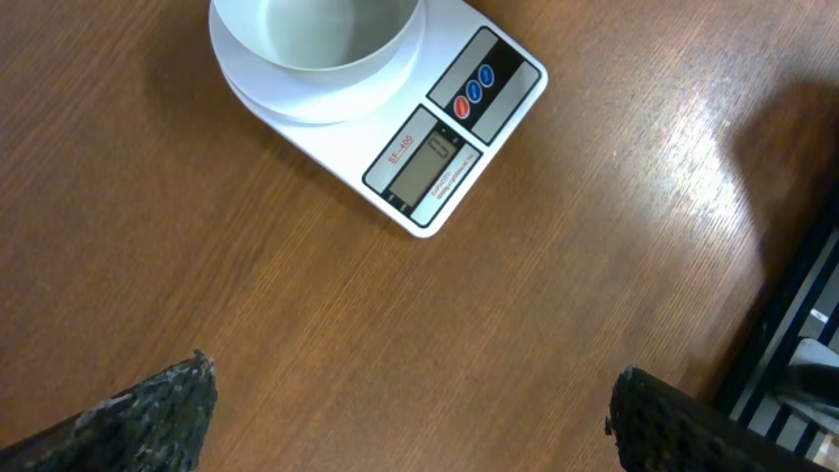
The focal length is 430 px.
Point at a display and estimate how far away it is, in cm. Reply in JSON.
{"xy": [438, 150], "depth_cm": 29.2}
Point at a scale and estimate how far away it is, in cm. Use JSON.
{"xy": [407, 131], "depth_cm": 29.0}
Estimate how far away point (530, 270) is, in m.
0.303
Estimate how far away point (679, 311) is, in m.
0.303
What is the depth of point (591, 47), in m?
0.322
